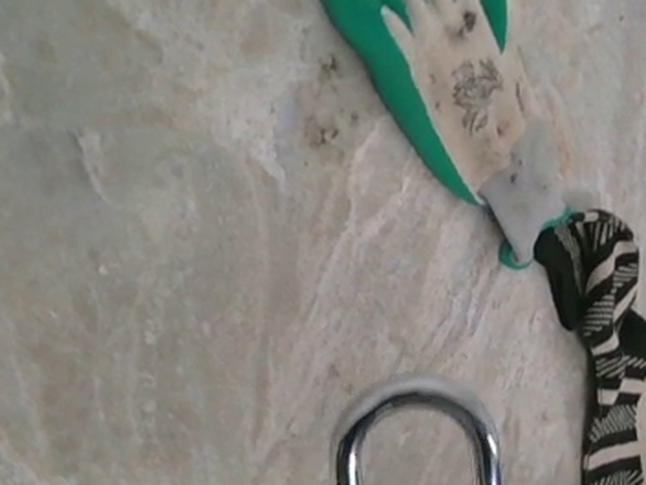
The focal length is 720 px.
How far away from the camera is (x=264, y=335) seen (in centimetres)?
30.3

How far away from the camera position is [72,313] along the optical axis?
25.3 cm

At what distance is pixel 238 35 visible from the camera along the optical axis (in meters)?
0.307

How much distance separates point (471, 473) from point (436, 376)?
0.209 ft

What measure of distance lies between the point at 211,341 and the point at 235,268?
0.031 metres

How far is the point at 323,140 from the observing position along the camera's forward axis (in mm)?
333

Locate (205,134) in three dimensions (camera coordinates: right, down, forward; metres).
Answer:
(-0.045, -0.042, 0.293)

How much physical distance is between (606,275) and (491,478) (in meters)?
0.372

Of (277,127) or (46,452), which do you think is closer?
(46,452)

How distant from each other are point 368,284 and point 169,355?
10.9 centimetres

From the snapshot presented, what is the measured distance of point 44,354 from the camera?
9.67 inches

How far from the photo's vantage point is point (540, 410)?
0.438 meters

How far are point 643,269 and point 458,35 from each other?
28.6 cm

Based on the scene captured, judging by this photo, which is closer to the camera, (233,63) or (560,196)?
(233,63)

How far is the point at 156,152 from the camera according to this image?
10.96 inches

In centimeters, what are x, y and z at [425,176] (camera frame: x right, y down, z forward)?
(5.5, -3.4, 37.8)

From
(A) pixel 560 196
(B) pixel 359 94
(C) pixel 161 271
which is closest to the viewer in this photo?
(C) pixel 161 271

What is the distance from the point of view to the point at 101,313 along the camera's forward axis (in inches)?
10.20

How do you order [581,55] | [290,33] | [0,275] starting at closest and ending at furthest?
[0,275]
[290,33]
[581,55]

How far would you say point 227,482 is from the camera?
286 mm

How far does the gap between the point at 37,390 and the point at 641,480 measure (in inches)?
17.32

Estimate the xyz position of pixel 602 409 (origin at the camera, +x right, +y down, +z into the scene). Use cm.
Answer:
(19.1, 11.4, 46.5)
